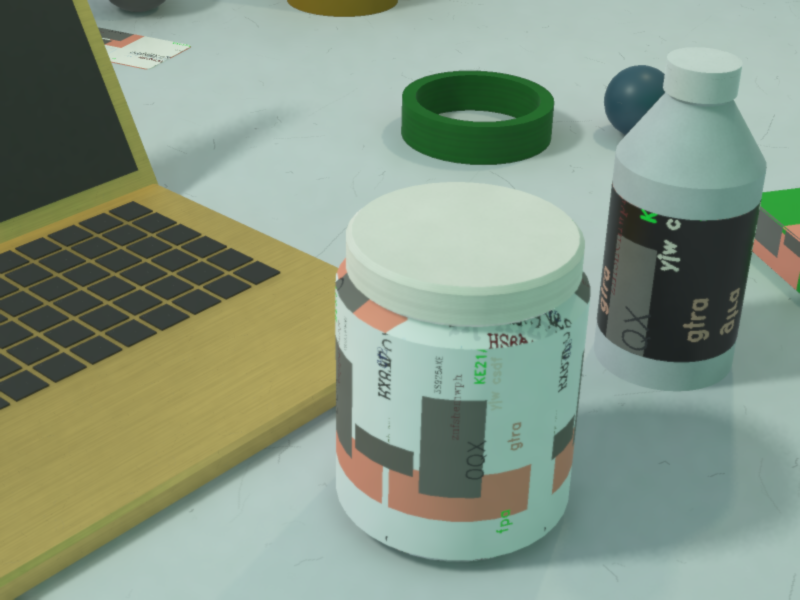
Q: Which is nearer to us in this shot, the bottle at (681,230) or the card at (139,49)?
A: the bottle
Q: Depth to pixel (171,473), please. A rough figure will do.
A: 503 mm
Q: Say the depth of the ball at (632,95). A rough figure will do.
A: 795 mm
